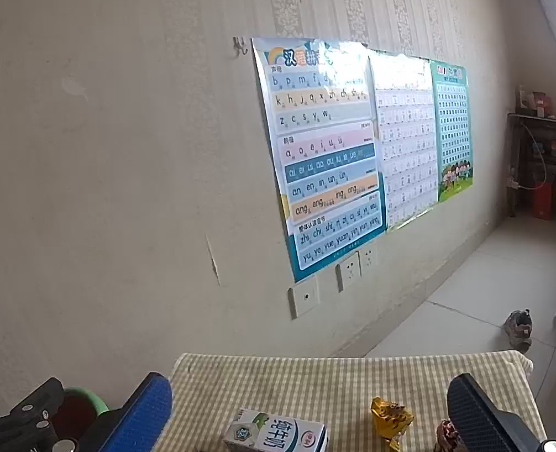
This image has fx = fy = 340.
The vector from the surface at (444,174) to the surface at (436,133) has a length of 18.1 cm.
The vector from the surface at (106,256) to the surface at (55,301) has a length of 12.4 cm.
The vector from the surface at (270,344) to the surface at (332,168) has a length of 47.5 cm.
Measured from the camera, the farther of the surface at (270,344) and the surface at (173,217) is the surface at (270,344).
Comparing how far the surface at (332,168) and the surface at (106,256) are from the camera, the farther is the surface at (332,168).
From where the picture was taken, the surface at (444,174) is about 126.2 cm away.
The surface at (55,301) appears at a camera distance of 48.8 cm.
